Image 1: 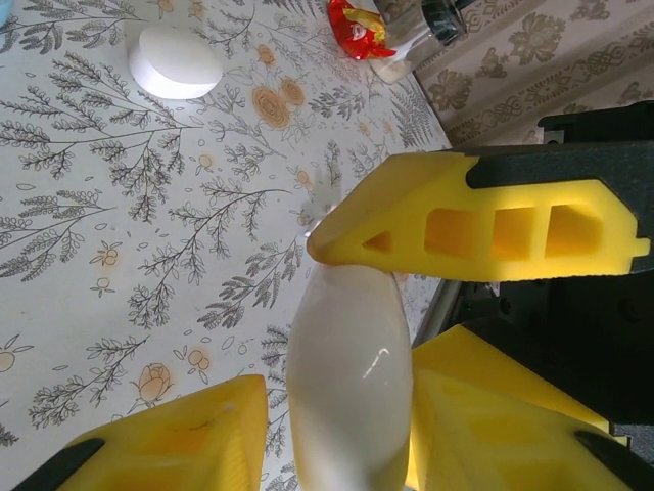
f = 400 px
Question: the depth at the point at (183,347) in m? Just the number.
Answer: 0.224

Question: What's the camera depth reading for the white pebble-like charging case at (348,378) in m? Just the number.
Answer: 0.067

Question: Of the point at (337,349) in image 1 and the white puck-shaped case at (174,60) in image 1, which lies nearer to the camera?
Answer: point at (337,349) in image 1

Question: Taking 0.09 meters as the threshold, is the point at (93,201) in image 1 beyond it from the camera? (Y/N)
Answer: Y

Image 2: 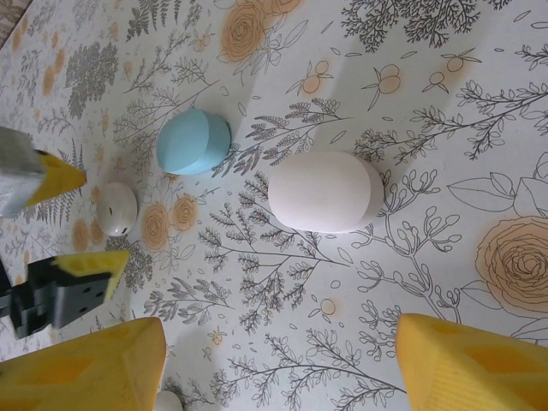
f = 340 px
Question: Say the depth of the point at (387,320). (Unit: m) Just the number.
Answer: 0.167

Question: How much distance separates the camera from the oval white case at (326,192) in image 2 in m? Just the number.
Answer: 0.161

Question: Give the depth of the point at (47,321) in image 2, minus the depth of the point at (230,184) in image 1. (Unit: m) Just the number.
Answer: -0.056

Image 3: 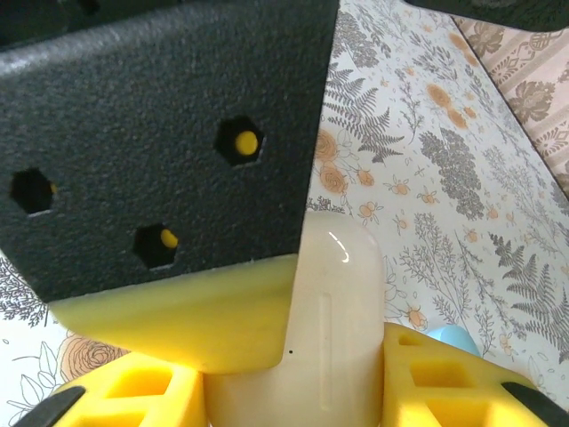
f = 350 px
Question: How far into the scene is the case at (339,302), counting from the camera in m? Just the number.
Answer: 0.075

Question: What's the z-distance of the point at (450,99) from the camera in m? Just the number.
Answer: 0.485

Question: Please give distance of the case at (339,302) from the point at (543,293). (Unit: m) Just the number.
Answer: 0.411

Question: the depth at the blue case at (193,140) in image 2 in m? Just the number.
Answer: 0.224

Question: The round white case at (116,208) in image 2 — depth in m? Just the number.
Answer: 0.292

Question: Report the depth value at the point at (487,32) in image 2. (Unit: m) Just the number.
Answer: 0.146

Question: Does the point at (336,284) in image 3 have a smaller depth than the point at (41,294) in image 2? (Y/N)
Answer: Y

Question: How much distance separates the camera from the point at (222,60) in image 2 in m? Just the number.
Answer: 0.247

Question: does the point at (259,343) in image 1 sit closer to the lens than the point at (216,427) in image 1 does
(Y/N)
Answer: N

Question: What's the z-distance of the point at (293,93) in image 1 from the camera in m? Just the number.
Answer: 0.371

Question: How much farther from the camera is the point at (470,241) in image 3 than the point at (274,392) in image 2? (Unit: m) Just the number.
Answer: 0.161

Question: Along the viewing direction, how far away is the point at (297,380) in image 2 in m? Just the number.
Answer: 0.197

